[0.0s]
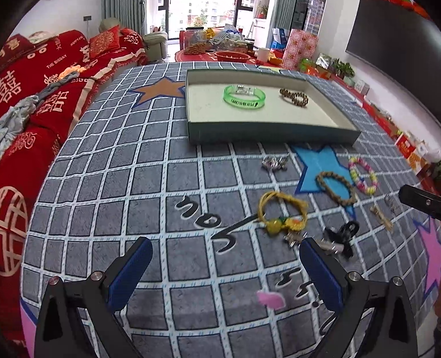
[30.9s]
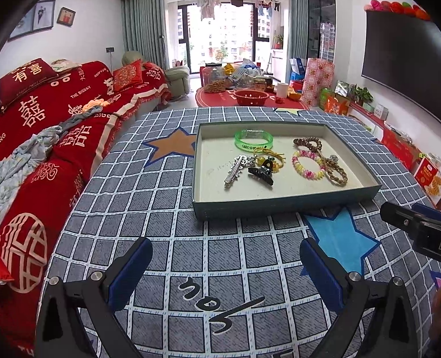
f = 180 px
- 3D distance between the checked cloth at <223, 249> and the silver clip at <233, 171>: 12 centimetres
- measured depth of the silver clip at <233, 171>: 26 centimetres
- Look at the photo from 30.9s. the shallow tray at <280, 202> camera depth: 19 centimetres
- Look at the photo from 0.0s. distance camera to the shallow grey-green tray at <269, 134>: 22 centimetres
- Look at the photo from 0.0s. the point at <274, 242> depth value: 15 centimetres
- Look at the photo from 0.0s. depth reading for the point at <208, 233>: 15 centimetres
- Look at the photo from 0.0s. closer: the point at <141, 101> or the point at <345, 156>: The point at <345, 156>
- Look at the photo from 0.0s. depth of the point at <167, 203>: 16 centimetres
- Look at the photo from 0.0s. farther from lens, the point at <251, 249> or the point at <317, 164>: The point at <317, 164>
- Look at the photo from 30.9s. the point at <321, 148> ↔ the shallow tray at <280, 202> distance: 22 centimetres
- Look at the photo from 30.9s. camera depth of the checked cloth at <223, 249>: 18 centimetres
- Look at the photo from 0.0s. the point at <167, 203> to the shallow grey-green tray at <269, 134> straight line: 15 centimetres
